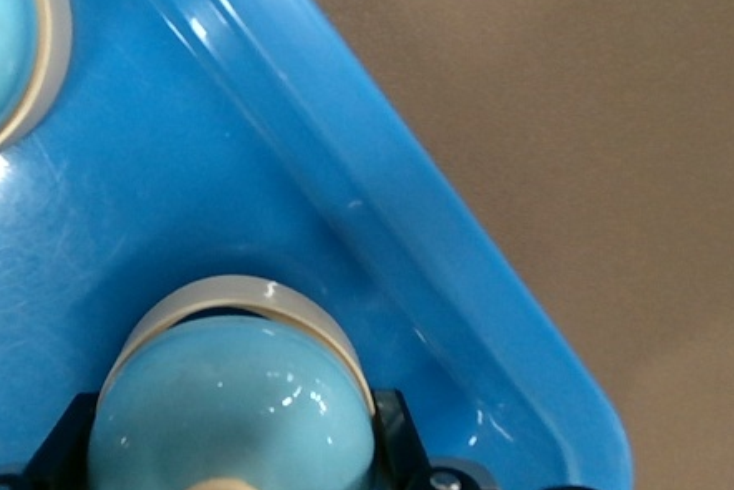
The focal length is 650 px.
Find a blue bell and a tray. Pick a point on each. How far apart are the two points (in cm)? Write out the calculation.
Blue bell: at (229, 452), depth ~ 11.3 cm
Tray: at (409, 215), depth ~ 12.2 cm
Offset in the image plane ~ 5.3 cm
Depth offset = 12.2 - 11.3 = 0.9 cm
Distance = sqrt(offset in the image plane**2 + depth offset**2) = sqrt(5.3**2 + 0.9**2) = 5.4 cm
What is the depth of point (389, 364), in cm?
16.0
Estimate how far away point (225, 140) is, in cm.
14.8
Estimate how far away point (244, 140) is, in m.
0.148
